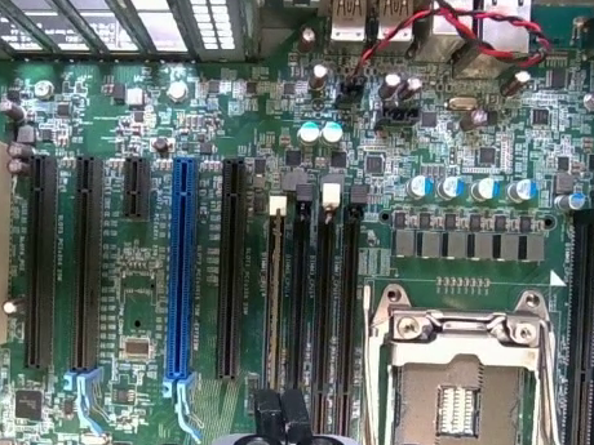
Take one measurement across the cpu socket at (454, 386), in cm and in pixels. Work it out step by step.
Actual span ≈ 6.7 cm
Edge pixels: (385, 384), (554, 391)
Span in pixels = √((554 - 385)² + (391 - 384)²) = 169 px
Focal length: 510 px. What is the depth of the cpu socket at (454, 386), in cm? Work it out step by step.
Depth = focal length × actual span / span in pixels = 510 × 6.7 / 169 = 20.2 cm
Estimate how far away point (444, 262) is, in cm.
20.8
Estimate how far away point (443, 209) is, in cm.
20.8
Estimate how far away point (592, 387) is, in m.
0.205
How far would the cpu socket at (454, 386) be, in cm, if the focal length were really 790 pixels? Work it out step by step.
Depth = focal length × actual span / span in pixels = 790 × 6.7 / 169 = 31.3 cm
